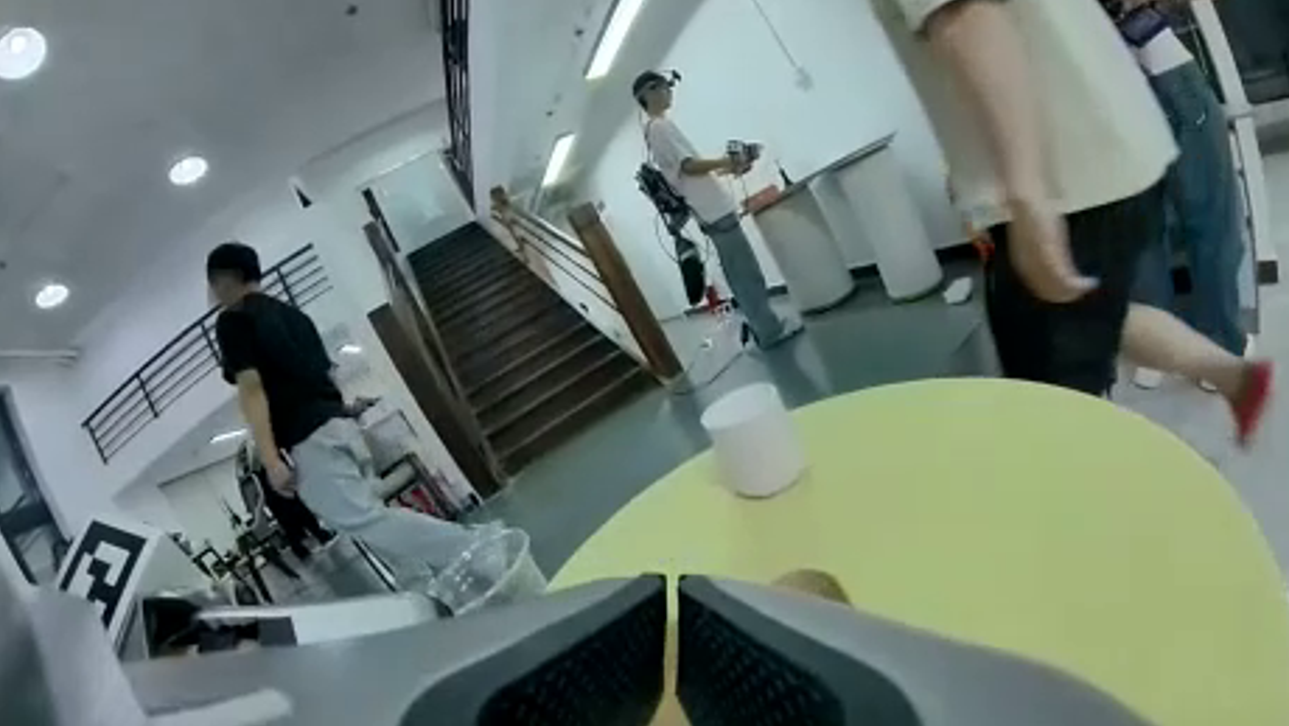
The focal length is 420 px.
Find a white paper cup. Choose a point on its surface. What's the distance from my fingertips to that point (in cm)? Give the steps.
Where the fingertips would meet: pixel (642, 566), depth ≈ 10.7 cm
White paper cup: pixel (752, 430), depth ≈ 37.6 cm
Ahead = object depth - fingertip depth = 37.6 - 10.7 = 26.9 cm
Right of the fingertips ≈ 8.3 cm
Down from the fingertips ≈ 0.3 cm
Distance = √(ahead² + right² + down²) = √(26.9² + 8.3² + 0.3²) = 28.2 cm
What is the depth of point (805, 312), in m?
2.48
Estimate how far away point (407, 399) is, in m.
2.11
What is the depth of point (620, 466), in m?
1.87
